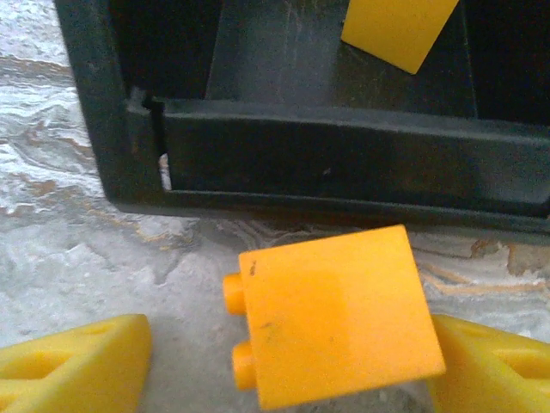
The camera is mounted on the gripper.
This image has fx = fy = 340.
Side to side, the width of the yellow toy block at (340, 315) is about 1.5 in.
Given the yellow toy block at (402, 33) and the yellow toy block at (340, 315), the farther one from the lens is the yellow toy block at (402, 33).
